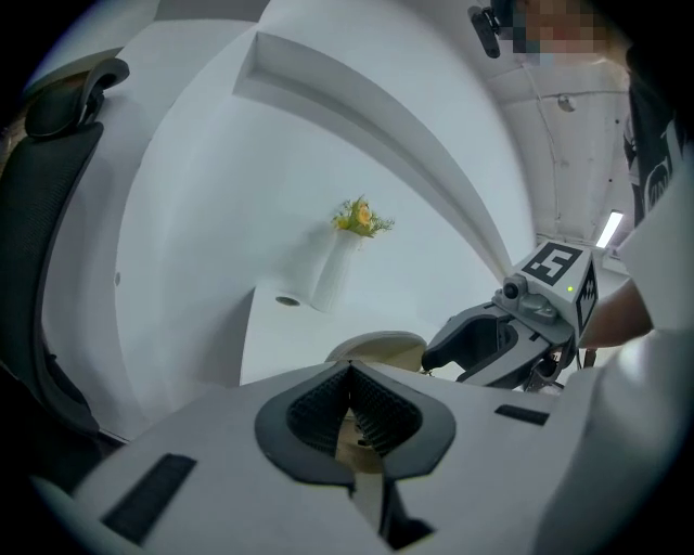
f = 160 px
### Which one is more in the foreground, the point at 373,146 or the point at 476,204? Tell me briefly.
The point at 373,146 is closer to the camera.

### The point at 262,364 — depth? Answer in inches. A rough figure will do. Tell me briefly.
Maybe 7 in.

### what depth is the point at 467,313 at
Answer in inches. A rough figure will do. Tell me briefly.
It's about 7 in away.

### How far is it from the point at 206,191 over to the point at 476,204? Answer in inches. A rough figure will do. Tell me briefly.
About 50 in, straight-line.

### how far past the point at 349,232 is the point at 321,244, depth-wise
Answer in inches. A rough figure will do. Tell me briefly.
Close to 4 in.

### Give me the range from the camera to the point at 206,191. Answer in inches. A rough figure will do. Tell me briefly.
About 14 in from the camera.

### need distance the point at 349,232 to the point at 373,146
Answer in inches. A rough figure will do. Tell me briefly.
About 17 in apart.

